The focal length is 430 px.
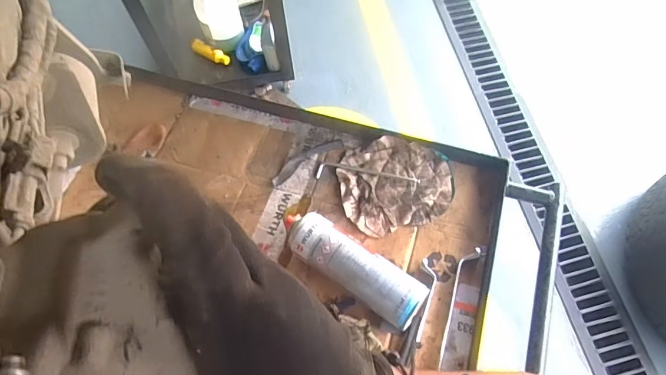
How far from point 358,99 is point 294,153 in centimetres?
112.0

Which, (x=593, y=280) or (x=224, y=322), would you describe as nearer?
(x=224, y=322)

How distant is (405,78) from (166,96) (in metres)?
1.16

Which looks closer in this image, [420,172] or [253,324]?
[253,324]

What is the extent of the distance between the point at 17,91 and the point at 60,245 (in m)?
0.15

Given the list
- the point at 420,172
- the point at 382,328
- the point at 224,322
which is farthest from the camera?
the point at 420,172

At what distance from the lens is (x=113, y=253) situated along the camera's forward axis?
0.530ft

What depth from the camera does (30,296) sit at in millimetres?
153

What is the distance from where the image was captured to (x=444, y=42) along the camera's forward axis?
182.0cm

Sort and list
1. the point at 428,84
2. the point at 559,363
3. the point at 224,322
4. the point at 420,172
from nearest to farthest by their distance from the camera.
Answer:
the point at 224,322
the point at 420,172
the point at 559,363
the point at 428,84

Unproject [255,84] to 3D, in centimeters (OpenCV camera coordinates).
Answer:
(-28.8, -38.8, 172.0)

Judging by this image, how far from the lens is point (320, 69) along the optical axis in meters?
1.80

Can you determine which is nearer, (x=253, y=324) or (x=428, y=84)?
(x=253, y=324)

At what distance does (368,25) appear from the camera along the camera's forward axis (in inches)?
75.36

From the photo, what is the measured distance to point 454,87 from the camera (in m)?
1.72

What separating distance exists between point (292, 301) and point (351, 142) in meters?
0.56

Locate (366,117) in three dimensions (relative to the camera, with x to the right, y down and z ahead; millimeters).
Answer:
(137, -273, 1731)

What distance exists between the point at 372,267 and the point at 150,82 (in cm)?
52.2

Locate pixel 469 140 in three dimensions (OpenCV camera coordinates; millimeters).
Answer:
(516, -177, 1611)

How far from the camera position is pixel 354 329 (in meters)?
0.56

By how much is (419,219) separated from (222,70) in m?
1.33

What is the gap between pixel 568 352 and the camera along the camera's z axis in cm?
126.7

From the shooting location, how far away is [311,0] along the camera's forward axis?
185.0cm
